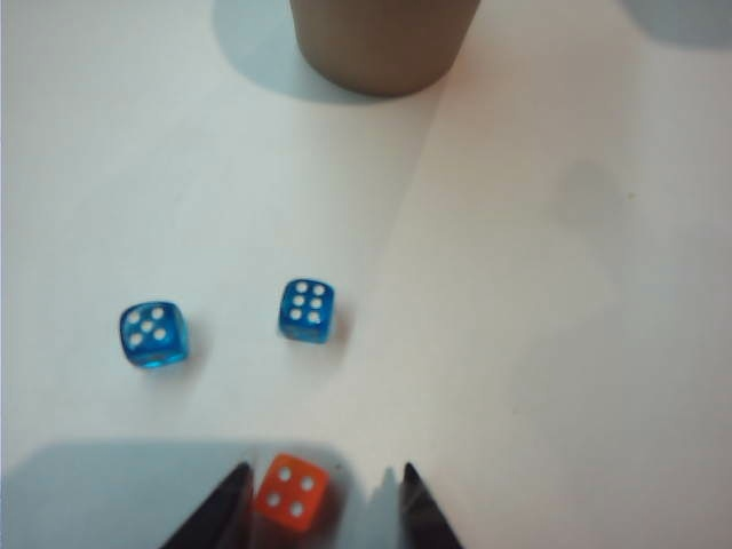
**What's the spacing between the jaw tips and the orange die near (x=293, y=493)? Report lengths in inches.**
0.4

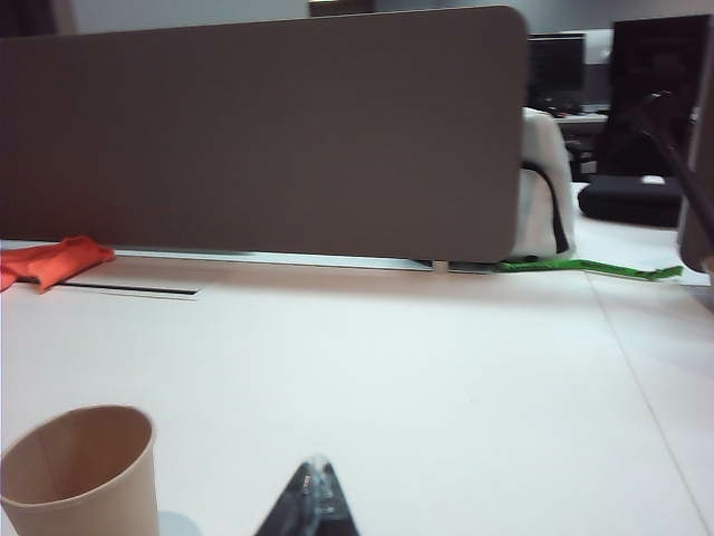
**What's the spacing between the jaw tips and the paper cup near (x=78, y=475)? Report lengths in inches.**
10.3

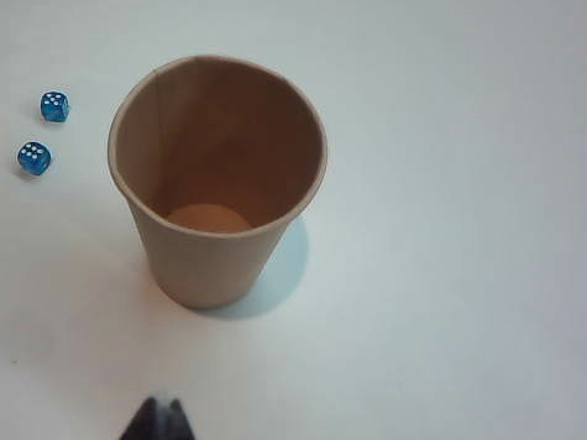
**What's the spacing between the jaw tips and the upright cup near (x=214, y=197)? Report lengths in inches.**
7.3

